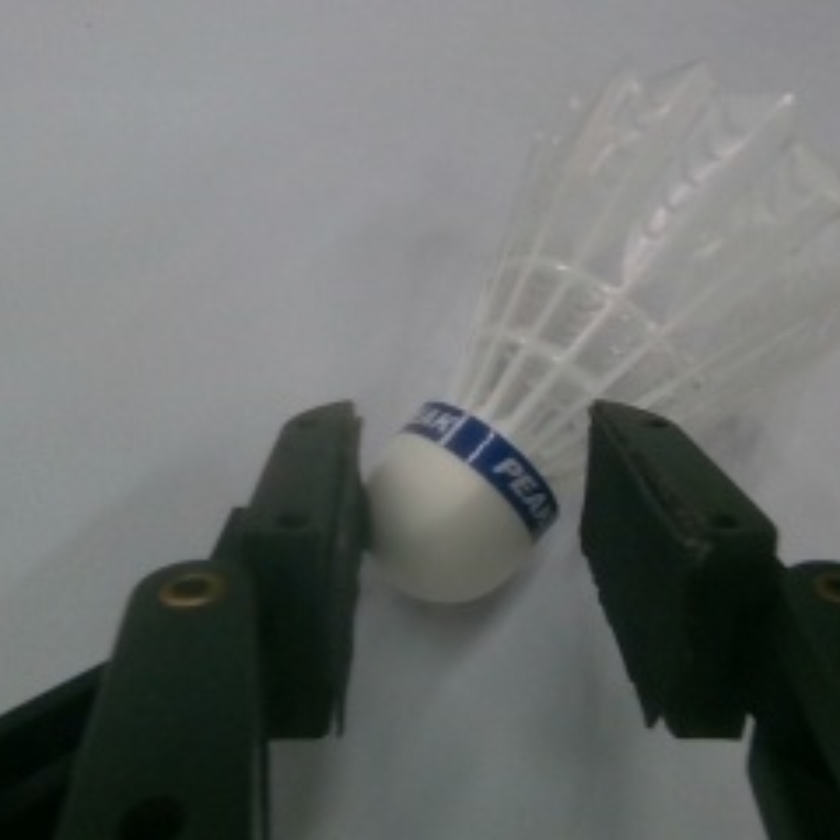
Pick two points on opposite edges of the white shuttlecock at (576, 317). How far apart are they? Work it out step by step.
True span ≈ 7.0 cm
Opposite edges: (388, 448), (811, 155)
Span in pixels = √((811 - 388)² + (448 - 155)²) = 515 px
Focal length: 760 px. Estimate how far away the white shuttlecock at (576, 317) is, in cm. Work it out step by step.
Depth = focal length × true span / span in pixels = 760 × 7.0 / 515 = 10.3 cm
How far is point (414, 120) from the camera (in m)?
0.178
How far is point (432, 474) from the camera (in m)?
0.090
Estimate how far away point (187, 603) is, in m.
0.065
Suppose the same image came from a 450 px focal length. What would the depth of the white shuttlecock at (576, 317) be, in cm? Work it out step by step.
Depth = focal length × true span / span in pixels = 450 × 7.0 / 515 = 6.1 cm
